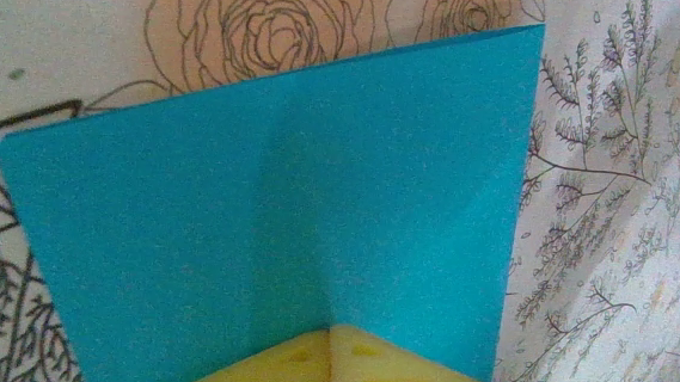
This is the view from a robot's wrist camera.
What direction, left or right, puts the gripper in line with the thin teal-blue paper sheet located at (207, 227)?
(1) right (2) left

2

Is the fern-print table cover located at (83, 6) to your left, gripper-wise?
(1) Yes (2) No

1

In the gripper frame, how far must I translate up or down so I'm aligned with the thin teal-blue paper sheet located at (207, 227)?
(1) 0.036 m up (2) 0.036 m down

1

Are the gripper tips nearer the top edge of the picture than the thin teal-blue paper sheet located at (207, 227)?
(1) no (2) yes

1

